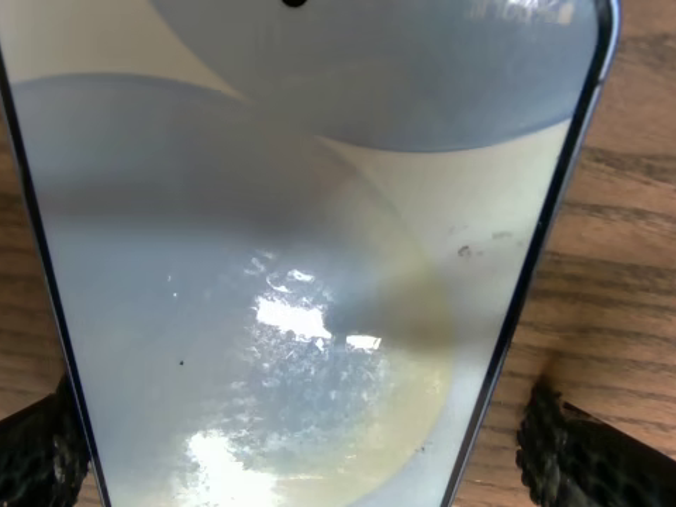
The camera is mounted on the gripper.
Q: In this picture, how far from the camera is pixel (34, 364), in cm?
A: Around 8.8 cm.
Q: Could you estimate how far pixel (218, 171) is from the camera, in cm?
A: Around 6.4 cm.
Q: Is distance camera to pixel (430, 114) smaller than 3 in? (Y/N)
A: Y.
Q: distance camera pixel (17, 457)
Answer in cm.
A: Around 7.1 cm.
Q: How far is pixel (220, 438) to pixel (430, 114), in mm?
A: Around 71 mm.
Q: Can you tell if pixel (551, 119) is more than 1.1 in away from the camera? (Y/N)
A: Y.
